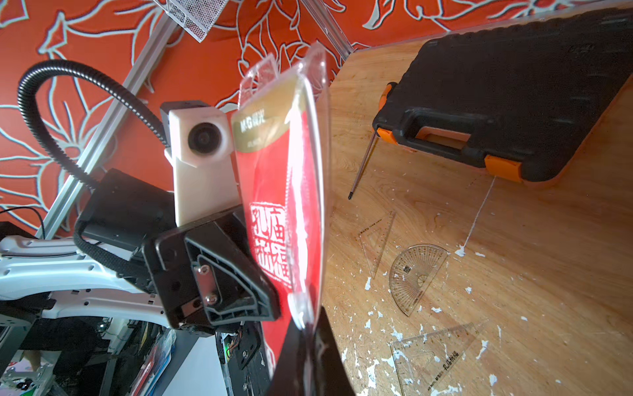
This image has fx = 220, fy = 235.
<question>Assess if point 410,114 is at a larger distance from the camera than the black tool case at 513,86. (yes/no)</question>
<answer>yes</answer>
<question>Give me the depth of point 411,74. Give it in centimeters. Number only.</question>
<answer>40.7</answer>
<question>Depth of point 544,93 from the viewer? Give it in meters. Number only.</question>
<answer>0.251</answer>
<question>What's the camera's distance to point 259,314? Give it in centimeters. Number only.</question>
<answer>13.4</answer>
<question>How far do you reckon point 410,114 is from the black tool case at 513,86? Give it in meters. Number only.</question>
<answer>0.128</answer>
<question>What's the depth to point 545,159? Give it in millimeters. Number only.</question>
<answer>231</answer>
